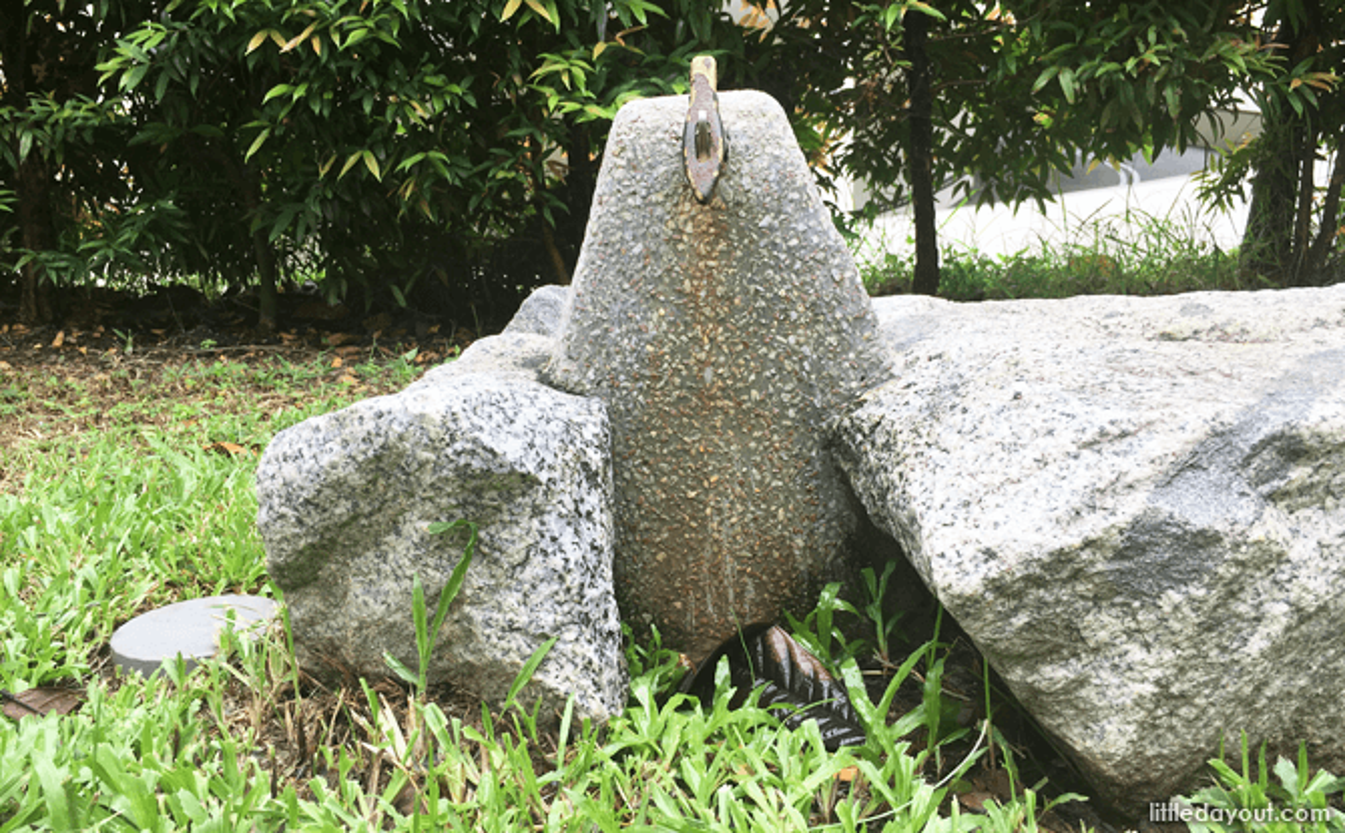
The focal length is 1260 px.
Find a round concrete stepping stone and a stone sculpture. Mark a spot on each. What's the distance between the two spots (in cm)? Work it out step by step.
Round concrete stepping stone: at (185, 631), depth ≈ 144.0 cm
Stone sculpture: at (719, 370), depth ≈ 133.7 cm
Difference in the image plane ≈ 67.5 cm
Depth difference = 144.0 − 133.7 = 10.3 cm
Straight-line distance = √(difference in the image plane² + depth difference²) = √(67.5² + 10.3²) = 68.3 cm
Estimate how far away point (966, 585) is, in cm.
115.2
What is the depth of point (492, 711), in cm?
128.3
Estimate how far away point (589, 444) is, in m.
1.292
